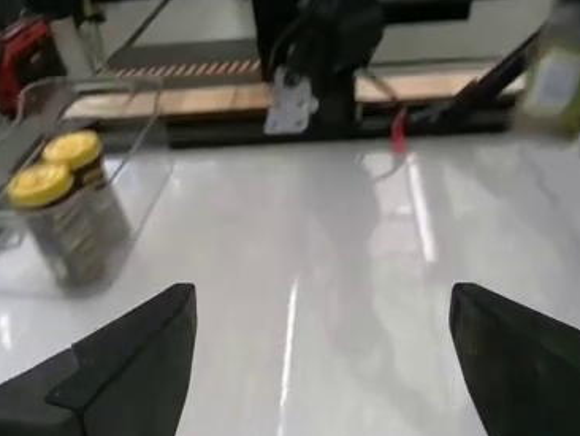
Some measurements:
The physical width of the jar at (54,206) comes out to fifty-three millimetres.
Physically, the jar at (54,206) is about one hundred thirteen millimetres in length.
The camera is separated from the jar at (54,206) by four hundred ten millimetres.
